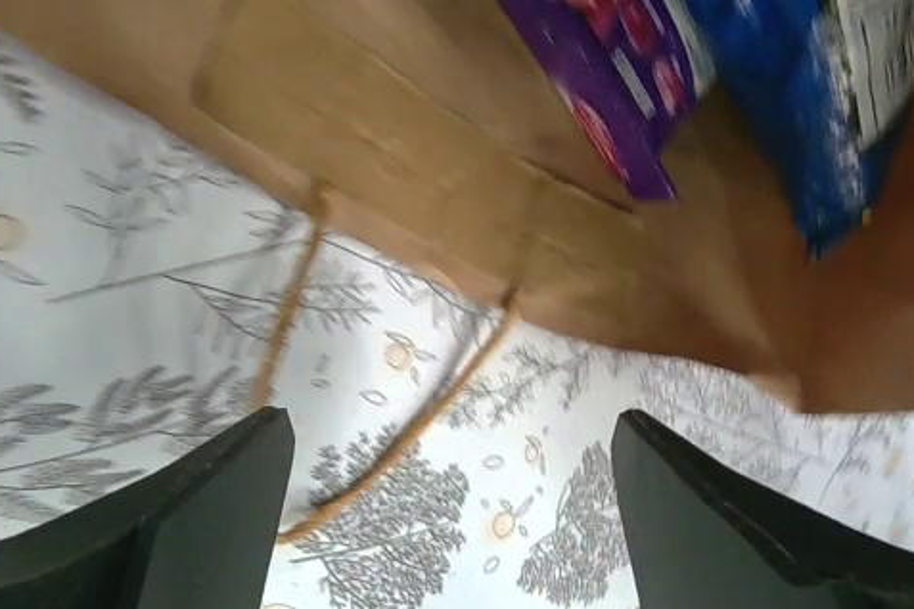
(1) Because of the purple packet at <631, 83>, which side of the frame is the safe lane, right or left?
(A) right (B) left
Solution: (B) left
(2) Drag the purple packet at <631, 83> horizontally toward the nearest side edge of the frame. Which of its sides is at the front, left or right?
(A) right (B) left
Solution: (A) right
